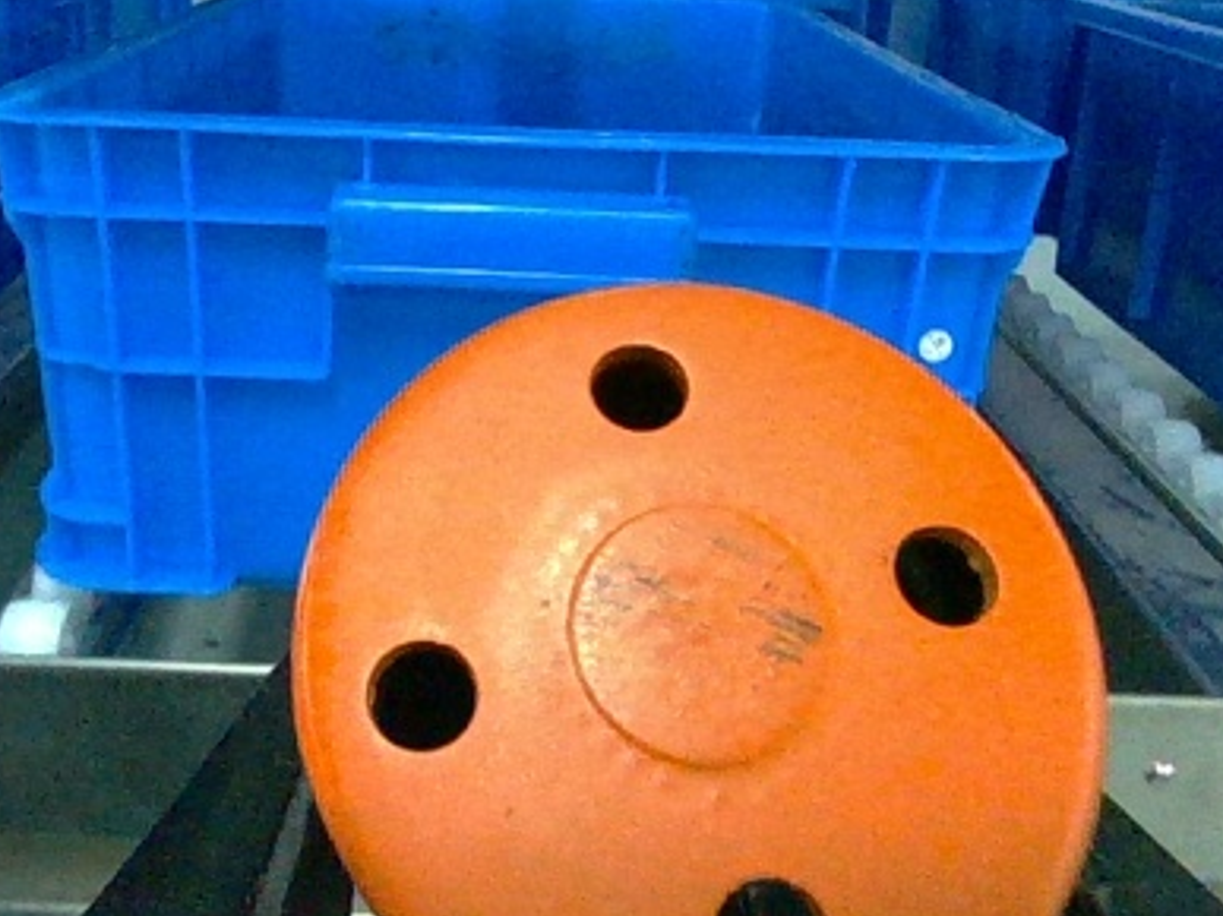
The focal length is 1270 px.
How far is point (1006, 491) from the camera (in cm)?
7.0
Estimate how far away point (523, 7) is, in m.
0.732
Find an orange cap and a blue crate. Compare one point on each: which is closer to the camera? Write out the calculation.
Orange cap: pixel (699, 671), depth ≈ 6.5 cm
Blue crate: pixel (273, 203), depth ≈ 36.0 cm
Compare the depths: 6.5 < 36.0
Closer: orange cap
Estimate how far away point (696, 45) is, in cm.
73.7
